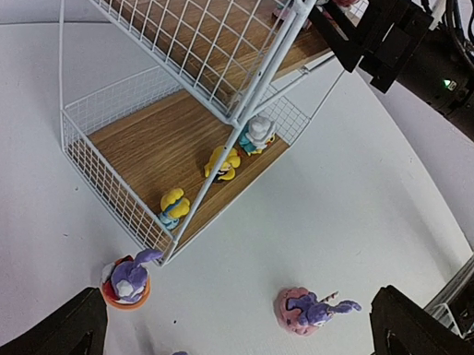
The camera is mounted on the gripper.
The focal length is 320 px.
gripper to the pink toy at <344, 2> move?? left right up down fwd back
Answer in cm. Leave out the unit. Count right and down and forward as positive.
+10.2, -10.1, +24.9
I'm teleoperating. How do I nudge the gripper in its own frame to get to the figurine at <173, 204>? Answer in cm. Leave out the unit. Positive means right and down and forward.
-7.1, +10.3, +20.7
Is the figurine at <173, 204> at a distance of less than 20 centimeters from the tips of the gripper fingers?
no
